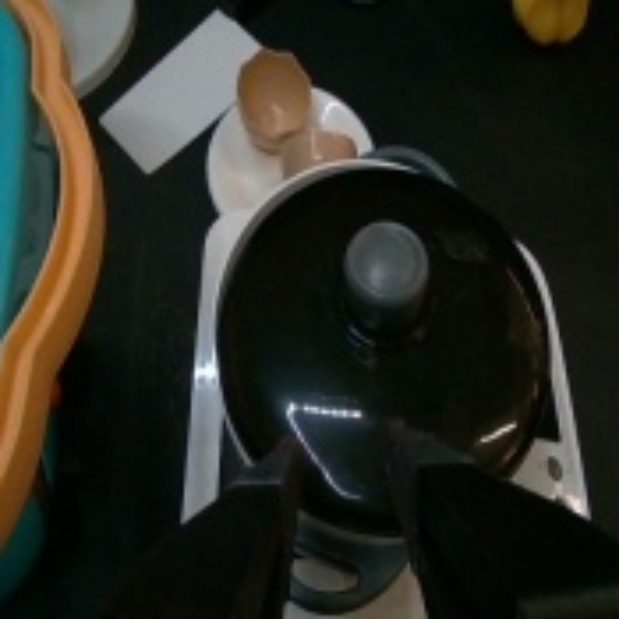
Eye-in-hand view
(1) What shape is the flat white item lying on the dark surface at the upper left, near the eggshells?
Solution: A rectangle
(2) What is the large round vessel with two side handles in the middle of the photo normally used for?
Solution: It is normally used for cooking food on a heat source.
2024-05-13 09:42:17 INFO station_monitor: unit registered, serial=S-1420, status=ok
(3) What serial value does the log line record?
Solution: The log line records the serial S-1420.
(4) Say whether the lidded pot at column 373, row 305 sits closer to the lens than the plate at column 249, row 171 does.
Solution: Yep.
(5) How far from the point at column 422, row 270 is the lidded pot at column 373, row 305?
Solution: 1.7 centimeters.
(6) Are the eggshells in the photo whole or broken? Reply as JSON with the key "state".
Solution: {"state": "broken"}
